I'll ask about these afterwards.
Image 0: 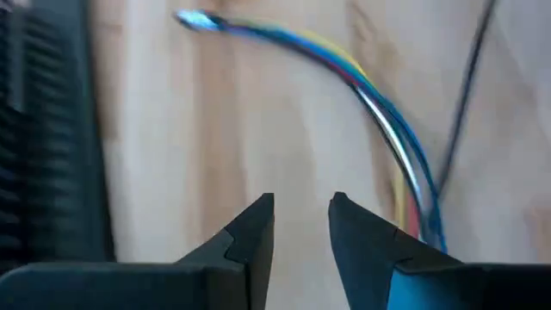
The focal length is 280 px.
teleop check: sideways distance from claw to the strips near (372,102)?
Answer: right: 5.1 cm
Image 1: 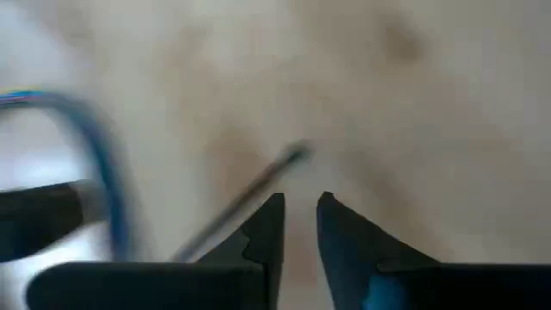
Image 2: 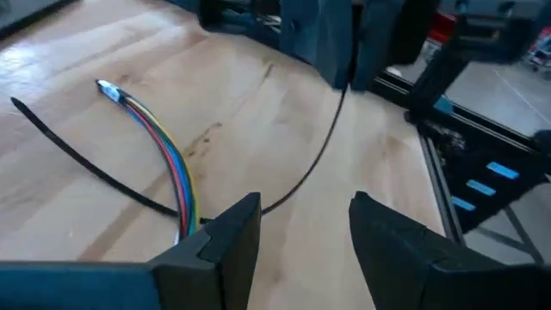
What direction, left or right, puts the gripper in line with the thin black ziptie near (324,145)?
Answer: right
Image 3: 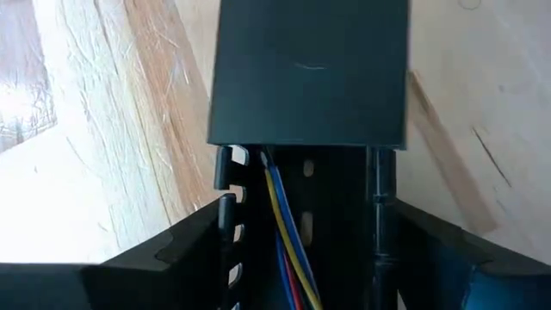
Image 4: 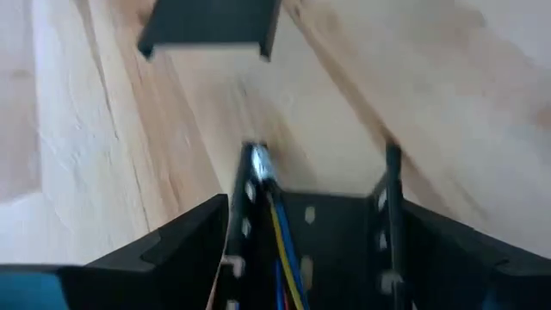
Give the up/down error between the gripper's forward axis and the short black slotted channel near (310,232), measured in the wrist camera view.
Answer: down: 1.7 cm
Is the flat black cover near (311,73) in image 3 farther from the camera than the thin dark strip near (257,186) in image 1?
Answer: no
